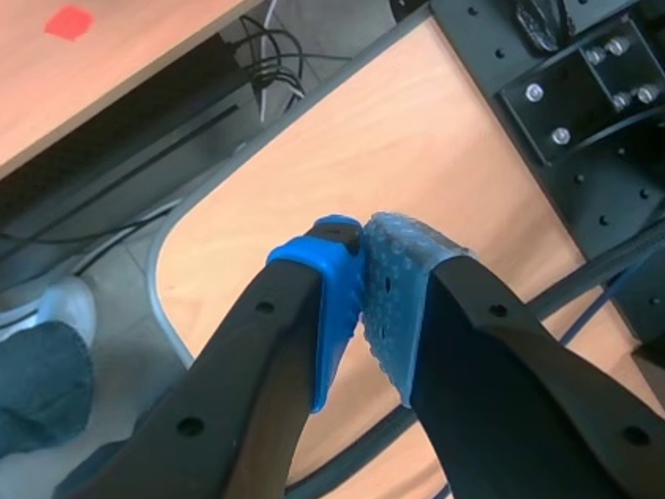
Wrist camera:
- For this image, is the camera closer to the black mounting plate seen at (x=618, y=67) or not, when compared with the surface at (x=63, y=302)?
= yes
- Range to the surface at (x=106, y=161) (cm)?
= 54.0
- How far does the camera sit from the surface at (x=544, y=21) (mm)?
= 358
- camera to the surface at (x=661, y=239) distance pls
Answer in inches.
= 13.9
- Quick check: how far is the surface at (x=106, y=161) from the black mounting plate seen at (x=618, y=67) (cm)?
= 40.9
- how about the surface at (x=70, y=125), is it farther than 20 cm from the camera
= yes
